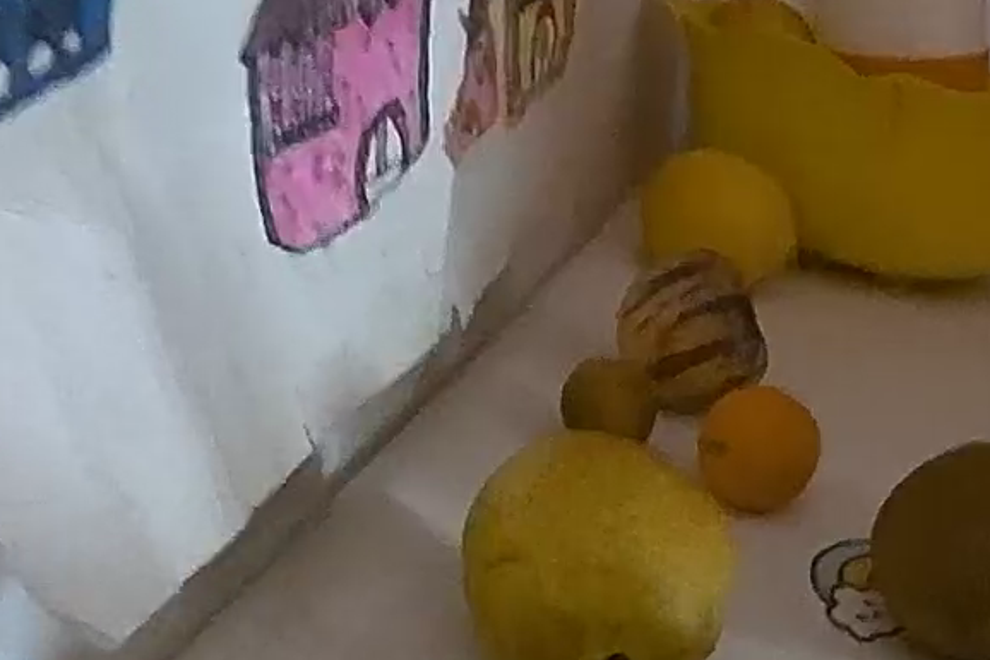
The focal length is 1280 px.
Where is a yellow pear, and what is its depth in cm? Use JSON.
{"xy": [595, 573], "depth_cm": 23.3}
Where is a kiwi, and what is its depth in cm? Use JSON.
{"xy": [989, 552], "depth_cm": 26.2}
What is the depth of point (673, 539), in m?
0.239
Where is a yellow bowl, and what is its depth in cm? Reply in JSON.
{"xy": [903, 162], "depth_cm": 47.6}
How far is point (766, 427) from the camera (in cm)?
33.2
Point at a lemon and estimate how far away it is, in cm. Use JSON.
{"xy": [715, 213], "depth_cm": 47.6}
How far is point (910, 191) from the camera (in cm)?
48.5
